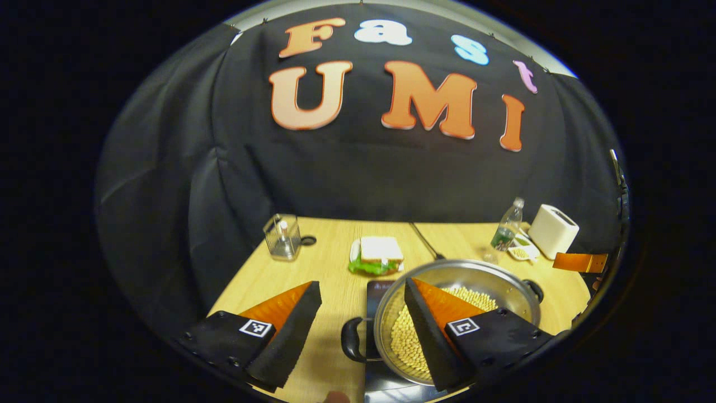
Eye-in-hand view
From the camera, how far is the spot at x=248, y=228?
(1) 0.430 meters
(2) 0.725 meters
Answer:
(2)
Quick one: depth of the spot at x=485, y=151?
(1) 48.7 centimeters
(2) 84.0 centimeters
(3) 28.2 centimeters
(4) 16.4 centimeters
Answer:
(1)
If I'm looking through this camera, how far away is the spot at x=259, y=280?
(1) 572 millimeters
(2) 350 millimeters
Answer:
(2)
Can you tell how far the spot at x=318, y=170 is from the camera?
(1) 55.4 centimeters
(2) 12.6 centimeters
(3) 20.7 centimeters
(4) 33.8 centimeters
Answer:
(1)
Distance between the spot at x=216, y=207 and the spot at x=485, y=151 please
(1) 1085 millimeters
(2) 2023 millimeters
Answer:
(1)
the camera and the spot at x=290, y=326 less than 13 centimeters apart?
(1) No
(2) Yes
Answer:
(2)
